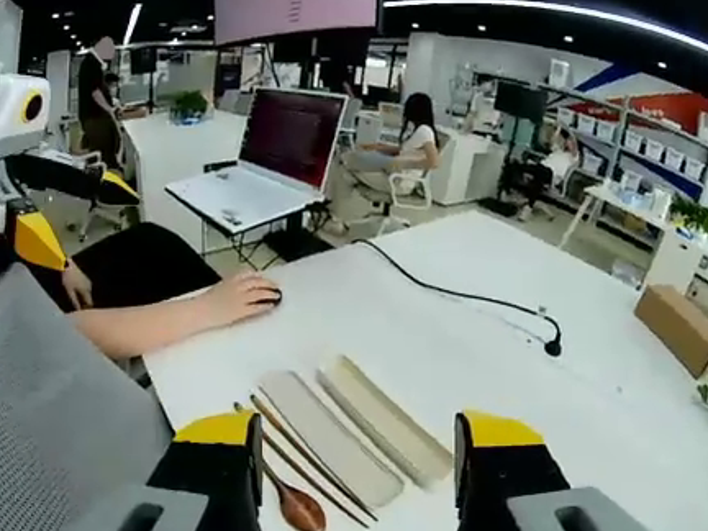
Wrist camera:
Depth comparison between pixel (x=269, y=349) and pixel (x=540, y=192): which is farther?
Pixel (x=540, y=192).

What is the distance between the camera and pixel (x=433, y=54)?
193.4 in.

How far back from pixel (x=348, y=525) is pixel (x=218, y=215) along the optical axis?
15.1 in.

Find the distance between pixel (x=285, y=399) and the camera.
17.4 in.

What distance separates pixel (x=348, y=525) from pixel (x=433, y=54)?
240.9 in.

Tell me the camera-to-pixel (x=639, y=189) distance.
131.3 in.

